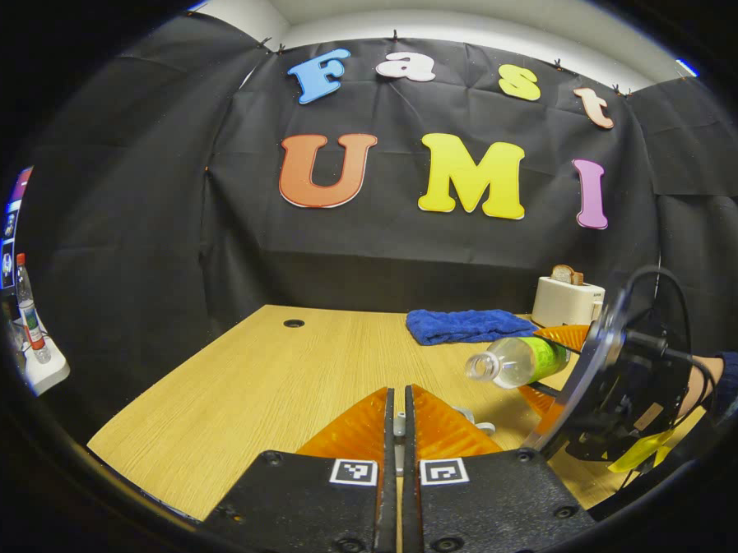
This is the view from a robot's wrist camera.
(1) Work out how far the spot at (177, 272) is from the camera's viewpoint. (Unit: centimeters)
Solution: The range from the camera to the spot at (177, 272) is 64.1 centimeters.
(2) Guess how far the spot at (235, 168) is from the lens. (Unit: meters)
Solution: Relative to the camera, the spot at (235, 168) sits at a depth of 0.713 meters.
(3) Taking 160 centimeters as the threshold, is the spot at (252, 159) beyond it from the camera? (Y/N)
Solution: N
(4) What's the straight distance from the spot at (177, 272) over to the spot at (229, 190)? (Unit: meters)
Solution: The estimated distance from the spot at (229, 190) to the spot at (177, 272) is 0.332 meters.
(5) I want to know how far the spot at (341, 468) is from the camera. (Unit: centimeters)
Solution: The spot at (341, 468) lies at roughly 6.4 centimeters from the camera.
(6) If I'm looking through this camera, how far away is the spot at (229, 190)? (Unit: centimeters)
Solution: From the lens, the spot at (229, 190) is about 71.9 centimeters away.
